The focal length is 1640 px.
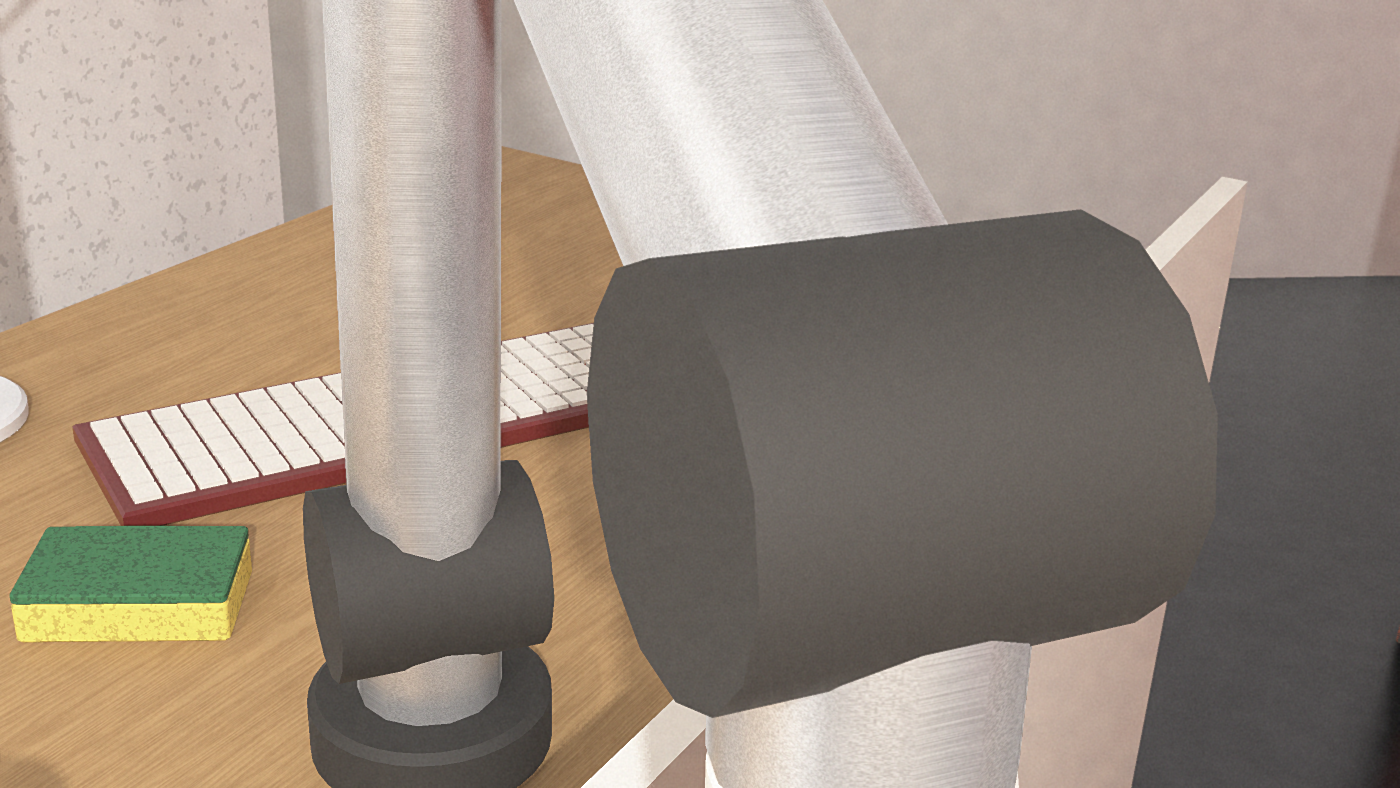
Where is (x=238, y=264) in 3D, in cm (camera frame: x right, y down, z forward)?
(-37.5, -10.5, 133.4)

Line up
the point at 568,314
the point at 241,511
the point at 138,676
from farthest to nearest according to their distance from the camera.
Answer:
1. the point at 568,314
2. the point at 241,511
3. the point at 138,676

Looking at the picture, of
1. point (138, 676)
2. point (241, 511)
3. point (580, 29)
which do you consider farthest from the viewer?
point (241, 511)

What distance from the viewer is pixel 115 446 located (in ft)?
3.32

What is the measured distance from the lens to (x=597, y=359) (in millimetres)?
336

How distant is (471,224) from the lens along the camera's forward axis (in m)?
0.64

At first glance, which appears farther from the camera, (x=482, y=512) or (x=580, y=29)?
(x=482, y=512)

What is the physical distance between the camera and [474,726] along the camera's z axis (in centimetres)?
74.7

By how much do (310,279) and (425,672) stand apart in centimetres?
64.4

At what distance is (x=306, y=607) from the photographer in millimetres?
891

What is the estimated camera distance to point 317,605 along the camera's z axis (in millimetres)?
754

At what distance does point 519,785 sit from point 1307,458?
271.5 centimetres

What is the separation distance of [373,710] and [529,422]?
1.123 feet

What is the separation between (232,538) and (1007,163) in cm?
312.8

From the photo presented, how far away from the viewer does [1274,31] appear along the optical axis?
3756 millimetres

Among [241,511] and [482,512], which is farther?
[241,511]

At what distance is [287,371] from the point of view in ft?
3.79

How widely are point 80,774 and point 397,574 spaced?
7.68 inches

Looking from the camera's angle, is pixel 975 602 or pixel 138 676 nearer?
pixel 975 602

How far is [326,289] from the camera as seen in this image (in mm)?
1294

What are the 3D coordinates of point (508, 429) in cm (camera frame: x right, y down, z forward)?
(-12.4, 2.3, 106.2)

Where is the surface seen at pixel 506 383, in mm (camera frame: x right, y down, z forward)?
(-131, -7, 1114)

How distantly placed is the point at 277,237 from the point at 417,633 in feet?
2.49
